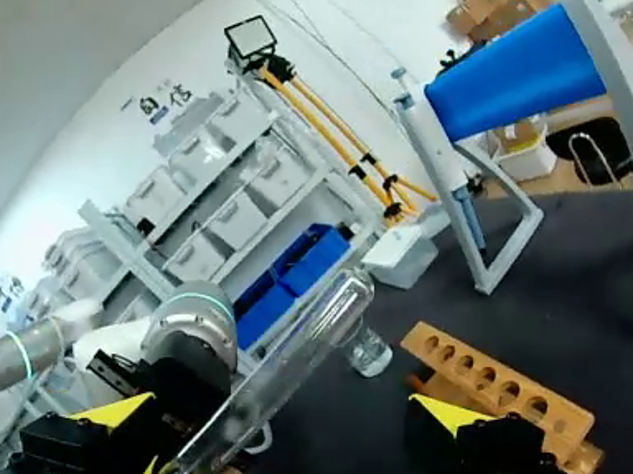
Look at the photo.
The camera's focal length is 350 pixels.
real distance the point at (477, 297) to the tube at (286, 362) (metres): 0.40
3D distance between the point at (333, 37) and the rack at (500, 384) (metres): 2.88
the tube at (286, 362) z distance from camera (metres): 0.14
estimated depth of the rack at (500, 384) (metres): 0.22
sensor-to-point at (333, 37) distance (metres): 2.51
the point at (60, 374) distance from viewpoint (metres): 1.96
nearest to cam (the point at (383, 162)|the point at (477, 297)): point at (477, 297)
